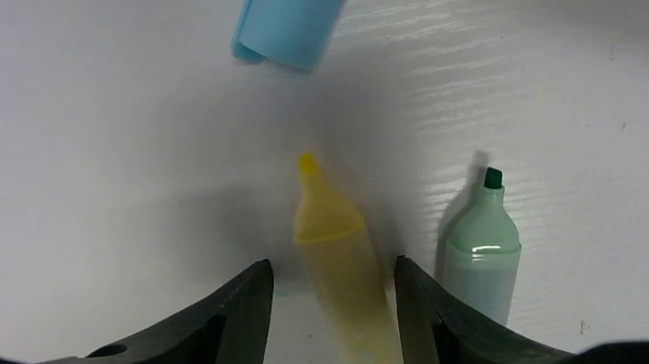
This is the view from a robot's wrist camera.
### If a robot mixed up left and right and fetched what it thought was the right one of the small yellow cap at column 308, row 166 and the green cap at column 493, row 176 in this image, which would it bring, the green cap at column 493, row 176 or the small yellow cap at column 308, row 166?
the small yellow cap

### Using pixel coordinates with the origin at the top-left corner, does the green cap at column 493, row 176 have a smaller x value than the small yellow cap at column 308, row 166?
no

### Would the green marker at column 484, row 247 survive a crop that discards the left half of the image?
yes

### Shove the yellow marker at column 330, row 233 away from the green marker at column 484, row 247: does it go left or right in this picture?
left

